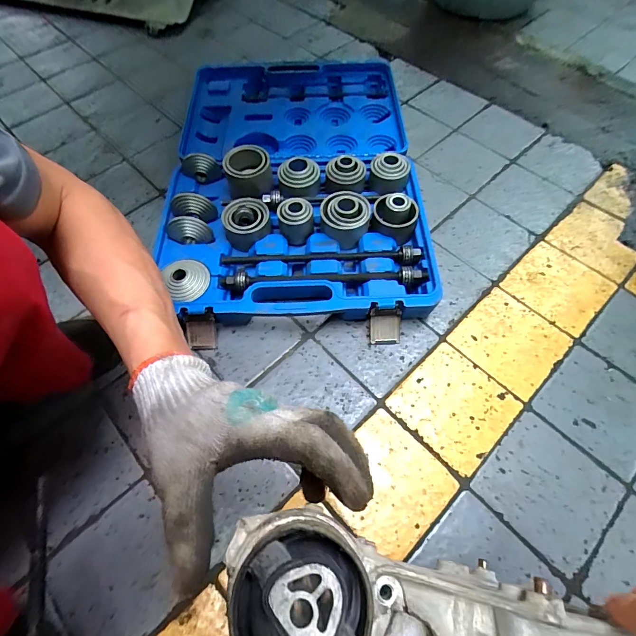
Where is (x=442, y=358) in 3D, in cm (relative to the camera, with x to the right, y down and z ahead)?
(19.8, 6.4, 57.2)

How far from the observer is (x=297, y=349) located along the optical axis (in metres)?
0.581

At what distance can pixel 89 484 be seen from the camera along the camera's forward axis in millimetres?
491

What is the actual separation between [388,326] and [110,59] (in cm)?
107.0

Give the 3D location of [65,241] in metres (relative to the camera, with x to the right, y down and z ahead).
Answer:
(-0.226, -0.068, 0.320)

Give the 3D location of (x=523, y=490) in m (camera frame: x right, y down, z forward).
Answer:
(0.272, 0.229, 0.475)

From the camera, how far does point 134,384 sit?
0.888ft

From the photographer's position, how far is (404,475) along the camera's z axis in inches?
19.17

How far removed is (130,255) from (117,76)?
0.928 meters

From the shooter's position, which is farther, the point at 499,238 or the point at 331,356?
the point at 499,238

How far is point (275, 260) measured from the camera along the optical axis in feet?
2.029

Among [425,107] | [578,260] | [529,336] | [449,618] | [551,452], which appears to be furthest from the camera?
[425,107]

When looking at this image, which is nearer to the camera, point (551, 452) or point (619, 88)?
point (551, 452)

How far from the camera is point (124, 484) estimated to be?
48.9 centimetres

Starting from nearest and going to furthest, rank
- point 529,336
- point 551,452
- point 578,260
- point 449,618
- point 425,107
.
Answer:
point 449,618 → point 551,452 → point 529,336 → point 578,260 → point 425,107

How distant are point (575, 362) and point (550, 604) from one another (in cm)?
49.4

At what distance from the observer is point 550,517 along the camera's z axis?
1.501 feet

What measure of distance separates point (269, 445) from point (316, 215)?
52.6 cm

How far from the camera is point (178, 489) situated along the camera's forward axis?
217 mm

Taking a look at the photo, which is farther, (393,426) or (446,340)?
(446,340)

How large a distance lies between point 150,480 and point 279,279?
34.5cm

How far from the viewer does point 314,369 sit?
56.6 centimetres

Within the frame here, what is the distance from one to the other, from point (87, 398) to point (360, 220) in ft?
1.708
